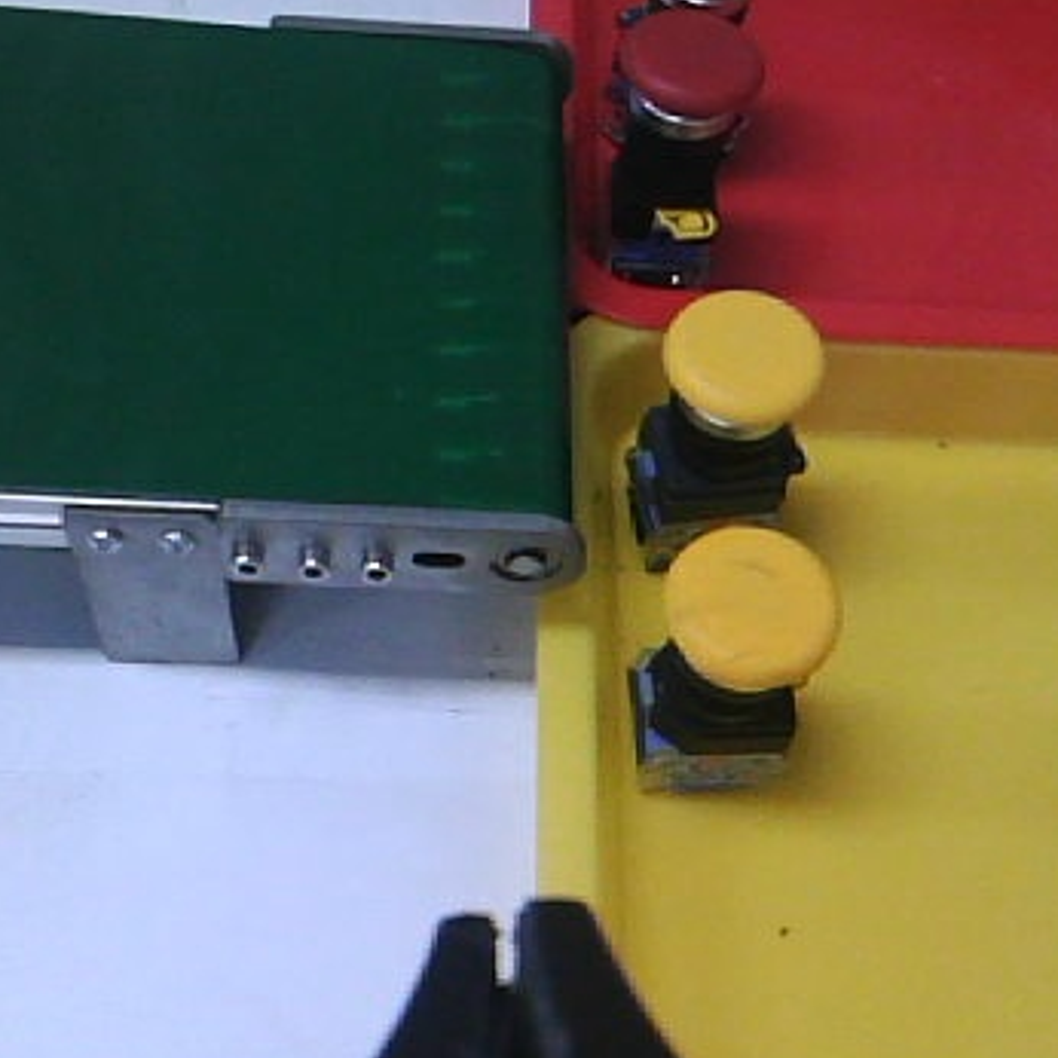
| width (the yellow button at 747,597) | 3.7 cm. |
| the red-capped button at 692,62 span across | 3.7 cm. |
